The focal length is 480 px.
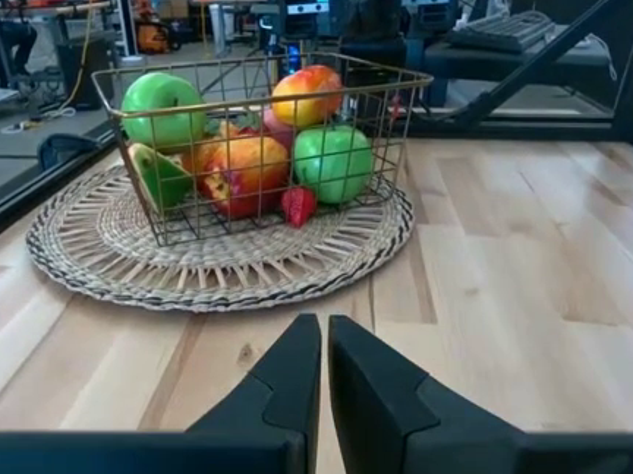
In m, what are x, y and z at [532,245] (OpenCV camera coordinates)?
(0.154, 0.006, 0.352)

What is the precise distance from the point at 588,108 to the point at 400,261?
0.397 meters

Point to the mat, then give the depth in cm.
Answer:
(101, 247), 33.9 cm

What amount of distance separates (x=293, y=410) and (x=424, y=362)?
21.3 cm

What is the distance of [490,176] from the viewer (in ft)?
1.441

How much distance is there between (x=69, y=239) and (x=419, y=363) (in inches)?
10.44

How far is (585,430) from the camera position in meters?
0.229

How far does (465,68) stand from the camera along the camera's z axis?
65.6cm

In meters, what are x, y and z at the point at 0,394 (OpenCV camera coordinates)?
(-0.168, 0.084, 0.235)

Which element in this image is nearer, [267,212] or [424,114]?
[267,212]

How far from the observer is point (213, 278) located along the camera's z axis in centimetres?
31.9

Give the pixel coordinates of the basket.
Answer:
(246,69)

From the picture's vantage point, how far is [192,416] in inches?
9.01

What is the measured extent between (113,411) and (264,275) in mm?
128

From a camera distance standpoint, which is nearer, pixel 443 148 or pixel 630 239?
pixel 630 239

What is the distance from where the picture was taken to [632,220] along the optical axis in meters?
0.380

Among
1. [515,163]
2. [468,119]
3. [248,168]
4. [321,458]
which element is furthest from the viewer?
[468,119]

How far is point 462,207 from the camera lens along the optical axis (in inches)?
15.51

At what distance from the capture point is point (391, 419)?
0.062 metres
